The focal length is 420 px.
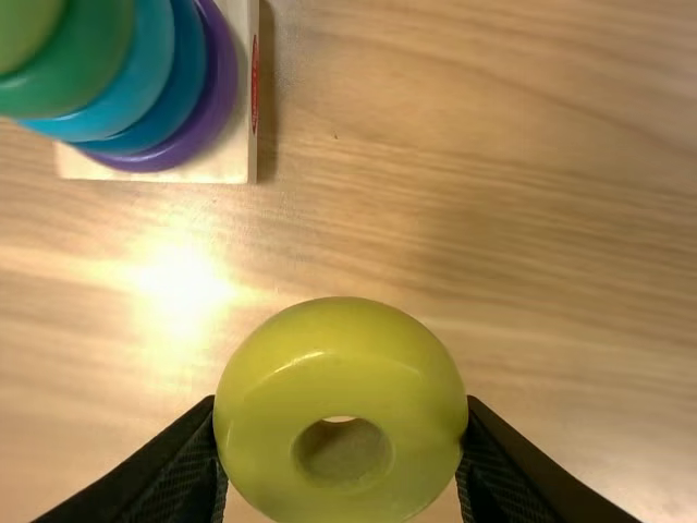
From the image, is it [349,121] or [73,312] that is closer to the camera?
[349,121]

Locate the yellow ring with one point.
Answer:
(332, 376)

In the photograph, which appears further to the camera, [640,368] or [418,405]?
[640,368]

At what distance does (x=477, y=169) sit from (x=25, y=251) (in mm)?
220

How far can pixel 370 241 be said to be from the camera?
0.197 m

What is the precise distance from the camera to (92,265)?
20.5cm

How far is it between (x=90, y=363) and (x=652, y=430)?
0.282 metres

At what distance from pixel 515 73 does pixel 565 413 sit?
0.162m

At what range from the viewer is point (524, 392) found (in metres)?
0.205

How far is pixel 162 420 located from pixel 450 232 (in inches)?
6.77

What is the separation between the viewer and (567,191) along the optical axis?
0.189 meters

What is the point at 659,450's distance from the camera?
0.206 metres

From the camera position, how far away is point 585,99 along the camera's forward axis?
7.18 inches

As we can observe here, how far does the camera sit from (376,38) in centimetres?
18.3

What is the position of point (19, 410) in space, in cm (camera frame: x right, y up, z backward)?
(-16.9, -7.7, -21.9)

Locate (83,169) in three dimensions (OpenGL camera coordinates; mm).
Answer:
(-110, 40, -179)

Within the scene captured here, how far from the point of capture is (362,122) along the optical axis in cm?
18.9

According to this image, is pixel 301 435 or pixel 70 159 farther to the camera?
pixel 70 159
